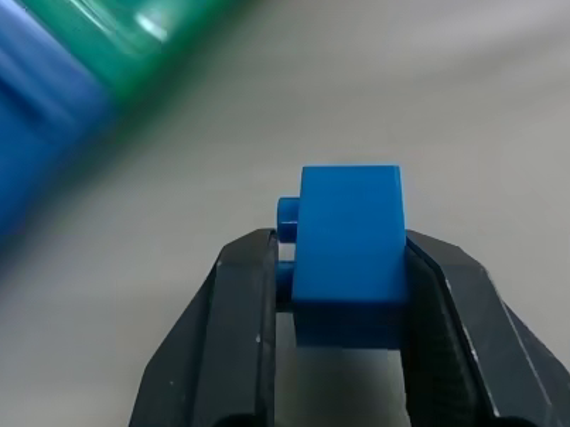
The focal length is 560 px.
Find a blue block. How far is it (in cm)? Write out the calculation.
Location: (345, 219)
Edge pixels: (340, 168), (344, 346)
Span in the image = sqrt((344 - 340)^2 + (346 - 168)^2) = 178 px
Physical span: about 3.1 cm
Distance = focal length * physical span / span in the image = 560 * 3.1 / 178 = 9.8 cm
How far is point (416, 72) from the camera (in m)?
0.162
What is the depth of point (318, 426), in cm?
8.8
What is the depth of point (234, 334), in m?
0.066
